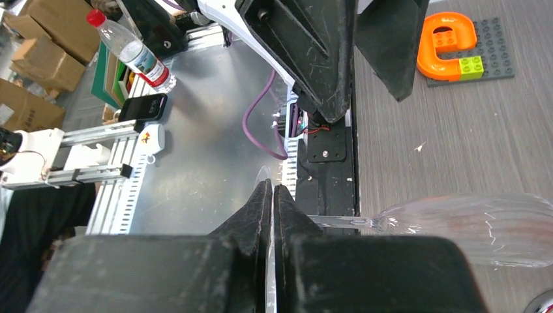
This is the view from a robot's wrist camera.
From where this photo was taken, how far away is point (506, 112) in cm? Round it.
about 45 cm
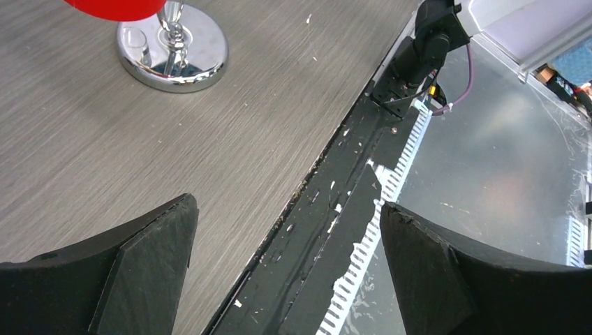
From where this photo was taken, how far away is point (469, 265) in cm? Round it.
about 7 cm
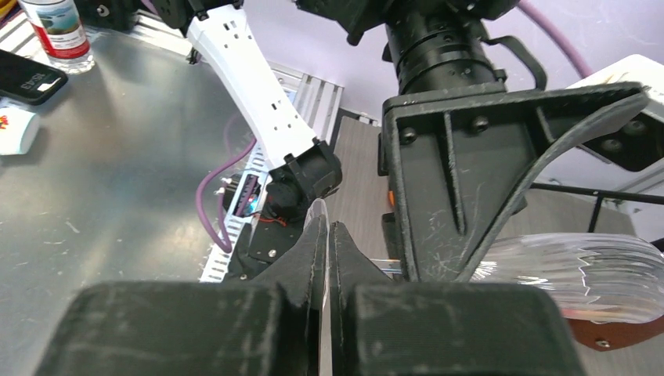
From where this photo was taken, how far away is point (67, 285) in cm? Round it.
about 41 cm
